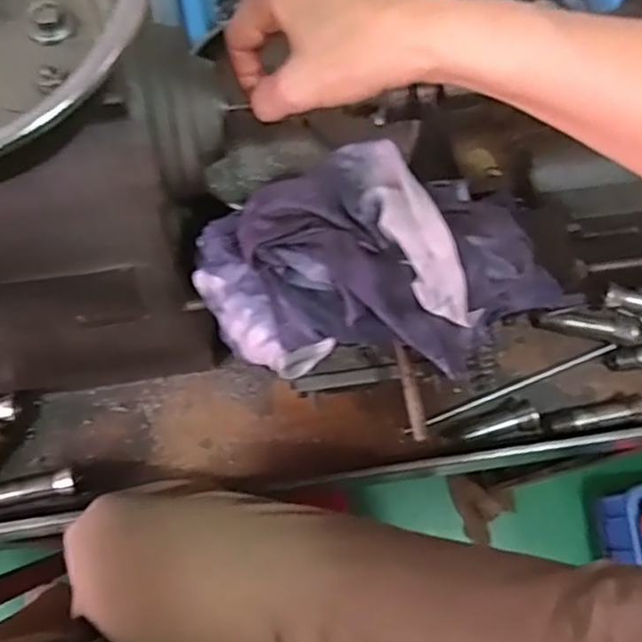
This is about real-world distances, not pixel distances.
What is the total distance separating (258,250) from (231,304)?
1.92 inches

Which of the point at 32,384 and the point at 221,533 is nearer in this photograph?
the point at 221,533

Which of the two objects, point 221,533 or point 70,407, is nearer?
point 221,533

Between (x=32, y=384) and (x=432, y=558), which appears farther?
(x=32, y=384)

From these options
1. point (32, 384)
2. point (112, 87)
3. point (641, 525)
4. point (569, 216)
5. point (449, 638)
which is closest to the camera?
point (112, 87)

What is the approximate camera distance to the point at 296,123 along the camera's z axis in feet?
1.382

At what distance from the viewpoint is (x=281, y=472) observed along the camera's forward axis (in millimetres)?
528

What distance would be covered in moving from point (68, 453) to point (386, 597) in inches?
11.24

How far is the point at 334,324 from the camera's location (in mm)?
323

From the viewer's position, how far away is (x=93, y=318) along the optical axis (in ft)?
1.404

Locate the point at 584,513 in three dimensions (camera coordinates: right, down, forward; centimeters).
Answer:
(46.2, 33.7, 118.6)

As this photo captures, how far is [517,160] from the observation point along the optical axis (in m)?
0.447

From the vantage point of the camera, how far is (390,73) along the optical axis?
294mm

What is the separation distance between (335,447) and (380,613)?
0.623 ft

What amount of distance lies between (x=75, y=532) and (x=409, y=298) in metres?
0.245

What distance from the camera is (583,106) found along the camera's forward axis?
0.266 m

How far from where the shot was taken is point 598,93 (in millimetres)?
260

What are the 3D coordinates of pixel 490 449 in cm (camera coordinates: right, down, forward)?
(13.2, 10.0, 53.0)

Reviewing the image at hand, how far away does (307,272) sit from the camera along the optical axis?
0.328m

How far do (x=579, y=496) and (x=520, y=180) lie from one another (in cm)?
91.1

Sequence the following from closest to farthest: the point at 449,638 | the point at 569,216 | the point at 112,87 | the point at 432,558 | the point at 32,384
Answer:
the point at 112,87
the point at 449,638
the point at 432,558
the point at 569,216
the point at 32,384

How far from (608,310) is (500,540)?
2.333 feet

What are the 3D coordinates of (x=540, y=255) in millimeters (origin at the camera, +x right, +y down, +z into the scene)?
(120, -36, 372)
